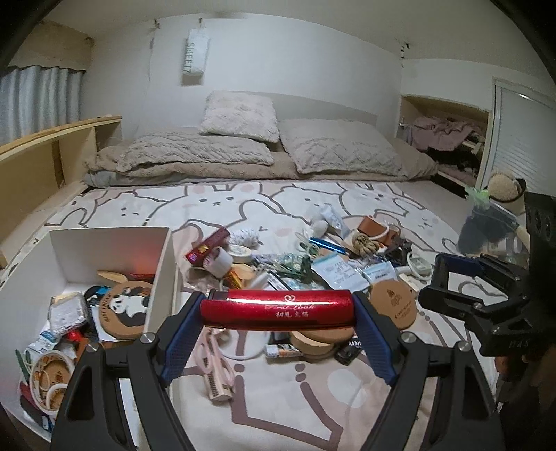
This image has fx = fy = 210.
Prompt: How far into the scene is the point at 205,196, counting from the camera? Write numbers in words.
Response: Sixty-seven centimetres.

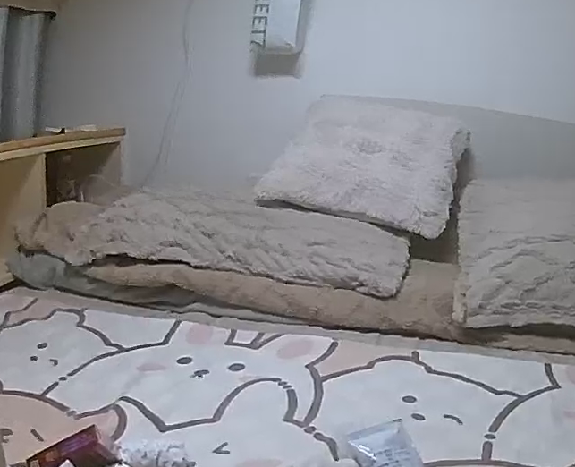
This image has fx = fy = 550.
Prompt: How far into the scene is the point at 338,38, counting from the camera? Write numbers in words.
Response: One hundred thirty-three centimetres.

